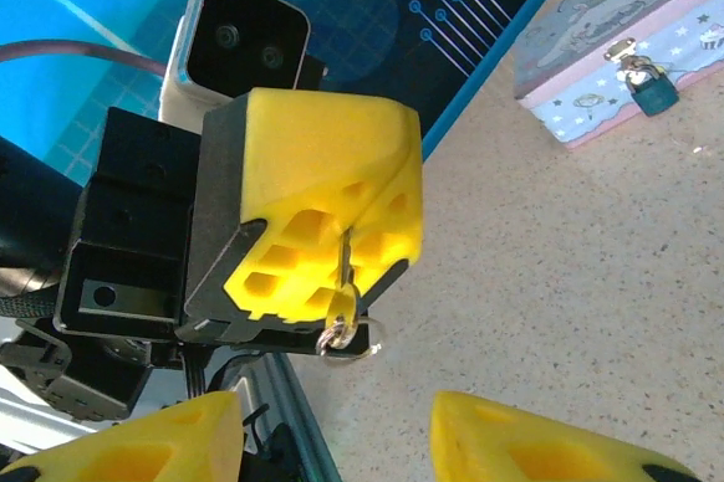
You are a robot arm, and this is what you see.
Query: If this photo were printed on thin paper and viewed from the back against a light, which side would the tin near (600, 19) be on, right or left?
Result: left
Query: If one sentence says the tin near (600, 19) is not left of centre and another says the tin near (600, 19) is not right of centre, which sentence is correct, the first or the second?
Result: the first
